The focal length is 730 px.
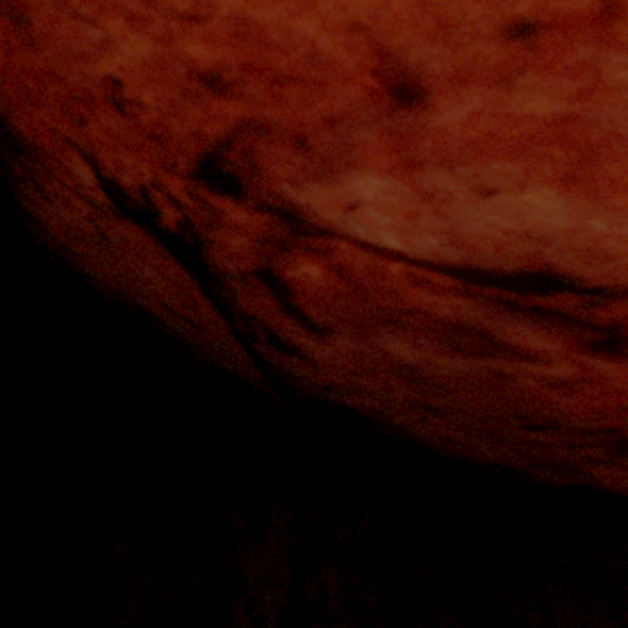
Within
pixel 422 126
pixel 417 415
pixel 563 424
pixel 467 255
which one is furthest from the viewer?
pixel 417 415

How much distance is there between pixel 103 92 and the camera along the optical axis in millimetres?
4164

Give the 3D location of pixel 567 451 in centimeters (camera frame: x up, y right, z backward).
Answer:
(-77, 148, -479)

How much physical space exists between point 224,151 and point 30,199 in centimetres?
297

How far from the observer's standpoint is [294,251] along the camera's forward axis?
434 centimetres

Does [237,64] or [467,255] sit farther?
[467,255]

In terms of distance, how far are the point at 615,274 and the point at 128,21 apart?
267 centimetres

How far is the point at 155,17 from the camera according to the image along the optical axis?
3.51 m

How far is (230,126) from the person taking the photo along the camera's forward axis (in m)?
3.83

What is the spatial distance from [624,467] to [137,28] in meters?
3.74

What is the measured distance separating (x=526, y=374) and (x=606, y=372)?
42 cm

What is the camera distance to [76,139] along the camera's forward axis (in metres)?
4.68

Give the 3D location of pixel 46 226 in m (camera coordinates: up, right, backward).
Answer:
(0.83, -2.50, -6.47)

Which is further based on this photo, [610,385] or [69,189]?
[69,189]

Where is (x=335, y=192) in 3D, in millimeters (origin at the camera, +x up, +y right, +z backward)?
(659, 100, -3829)

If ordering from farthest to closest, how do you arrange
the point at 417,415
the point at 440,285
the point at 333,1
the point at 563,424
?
the point at 417,415
the point at 563,424
the point at 440,285
the point at 333,1

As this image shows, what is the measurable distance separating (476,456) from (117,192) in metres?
3.06

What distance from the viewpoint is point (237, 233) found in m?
4.48

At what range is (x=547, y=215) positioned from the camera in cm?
333

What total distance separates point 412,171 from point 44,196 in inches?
144

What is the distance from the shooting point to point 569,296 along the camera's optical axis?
11.9 feet

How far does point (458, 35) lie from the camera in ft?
9.45

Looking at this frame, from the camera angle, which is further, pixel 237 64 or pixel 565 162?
pixel 237 64
